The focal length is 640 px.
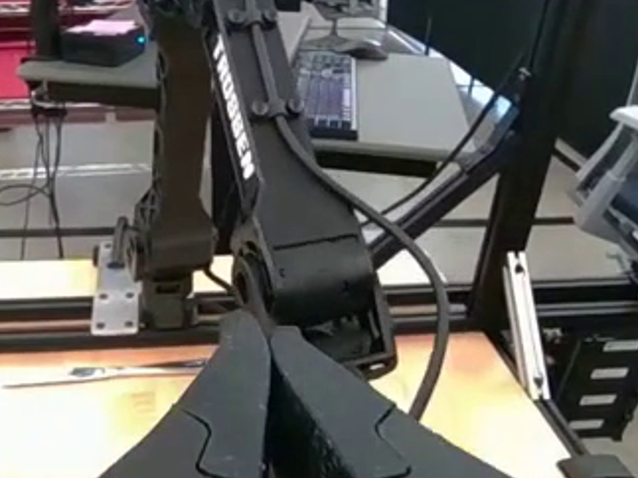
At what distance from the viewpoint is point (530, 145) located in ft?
2.102

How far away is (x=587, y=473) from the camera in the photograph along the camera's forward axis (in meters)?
0.594

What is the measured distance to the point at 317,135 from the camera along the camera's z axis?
1031 millimetres

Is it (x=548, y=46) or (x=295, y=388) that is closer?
(x=295, y=388)

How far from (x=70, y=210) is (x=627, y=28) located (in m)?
2.321

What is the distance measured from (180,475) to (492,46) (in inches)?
141.42

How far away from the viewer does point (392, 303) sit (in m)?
0.763

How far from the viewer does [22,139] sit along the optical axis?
2.730 metres

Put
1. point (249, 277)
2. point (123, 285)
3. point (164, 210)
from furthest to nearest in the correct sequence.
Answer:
point (123, 285), point (164, 210), point (249, 277)

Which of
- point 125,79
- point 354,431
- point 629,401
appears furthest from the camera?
point 125,79

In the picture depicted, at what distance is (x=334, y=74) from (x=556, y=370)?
69.7cm

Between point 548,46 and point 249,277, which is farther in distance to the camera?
point 548,46

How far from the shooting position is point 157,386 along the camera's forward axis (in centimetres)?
62.2

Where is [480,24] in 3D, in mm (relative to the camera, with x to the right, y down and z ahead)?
(812, -1100, 3449)

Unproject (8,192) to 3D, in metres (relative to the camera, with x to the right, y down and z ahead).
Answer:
(-1.234, -0.187, 2.401)

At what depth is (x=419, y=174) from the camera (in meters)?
1.038

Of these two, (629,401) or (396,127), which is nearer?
(629,401)

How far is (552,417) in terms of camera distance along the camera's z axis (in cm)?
65.2

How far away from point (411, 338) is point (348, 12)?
327.1 centimetres

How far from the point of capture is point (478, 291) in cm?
73.1

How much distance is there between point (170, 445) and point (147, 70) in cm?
107.7

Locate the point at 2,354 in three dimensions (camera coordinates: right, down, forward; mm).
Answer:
(-329, 121, 626)

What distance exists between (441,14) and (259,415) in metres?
3.897
